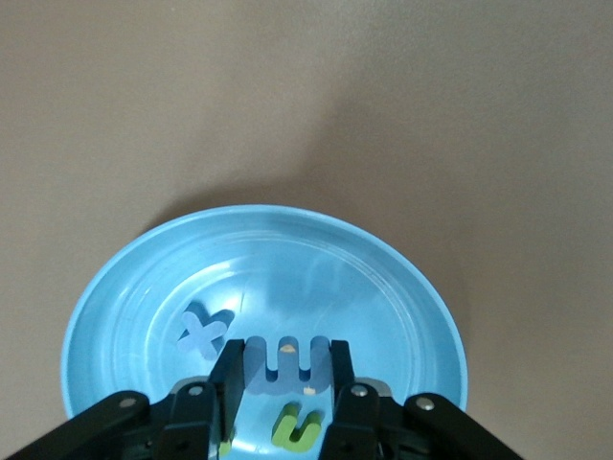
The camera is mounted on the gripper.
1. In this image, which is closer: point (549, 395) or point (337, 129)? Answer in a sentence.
Comparing point (549, 395) and point (337, 129), the smaller distance from the camera belongs to point (337, 129).
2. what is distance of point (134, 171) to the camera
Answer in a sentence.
The photo places point (134, 171) at a depth of 18.1 cm.
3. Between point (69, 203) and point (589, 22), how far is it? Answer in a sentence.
The 3D distance between point (589, 22) and point (69, 203) comes to 25.9 cm.
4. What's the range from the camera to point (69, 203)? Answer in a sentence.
The range from the camera to point (69, 203) is 18.6 cm.
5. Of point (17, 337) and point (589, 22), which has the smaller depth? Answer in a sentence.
Of point (589, 22) and point (17, 337), the one nearer the lens is point (589, 22).
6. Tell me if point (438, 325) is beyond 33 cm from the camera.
No.
